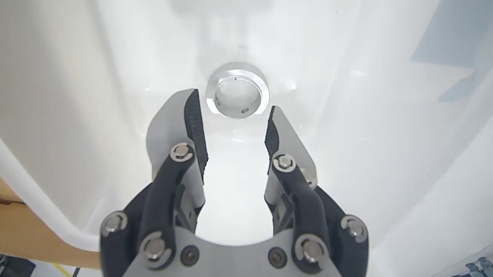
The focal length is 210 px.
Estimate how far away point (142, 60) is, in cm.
15.5
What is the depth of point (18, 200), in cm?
27.8
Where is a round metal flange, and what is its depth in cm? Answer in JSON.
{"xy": [237, 92], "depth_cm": 16.4}
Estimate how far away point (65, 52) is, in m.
0.154
